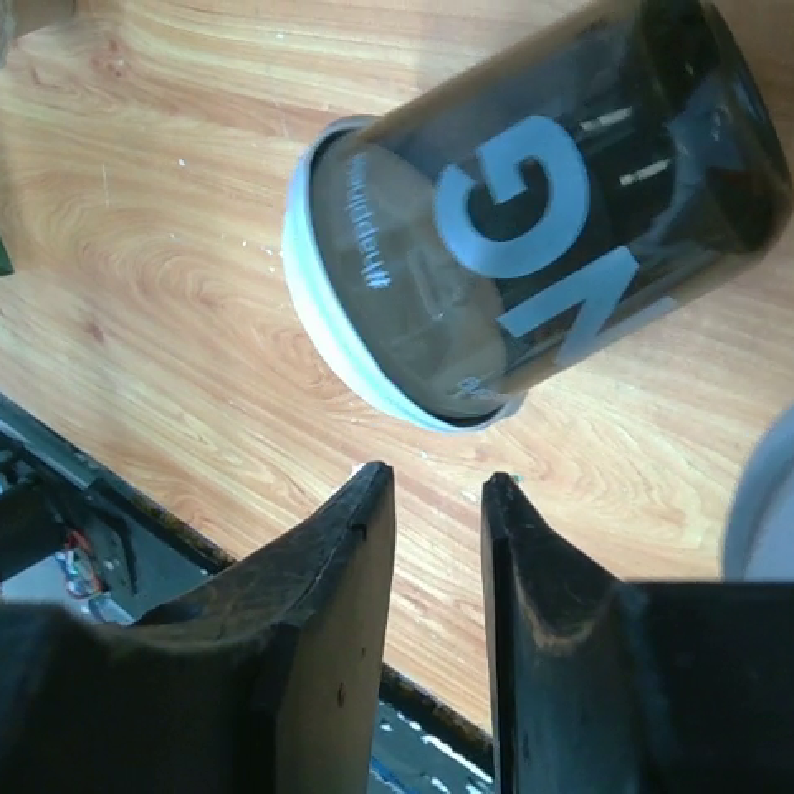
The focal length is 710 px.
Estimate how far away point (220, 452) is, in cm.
39.4
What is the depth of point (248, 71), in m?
0.269
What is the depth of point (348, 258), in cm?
14.0
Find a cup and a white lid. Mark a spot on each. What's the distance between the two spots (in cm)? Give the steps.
Cup: at (521, 214), depth: about 13.1 cm
White lid: at (323, 315), depth: about 14.6 cm
Difference across the image: about 4.3 cm
Depth difference = 14.6 - 13.1 = 1.5 cm
Straight-line distance = sqrt(difference across the image^2 + depth difference^2) = sqrt(4.3^2 + 1.5^2) = 4.6 cm
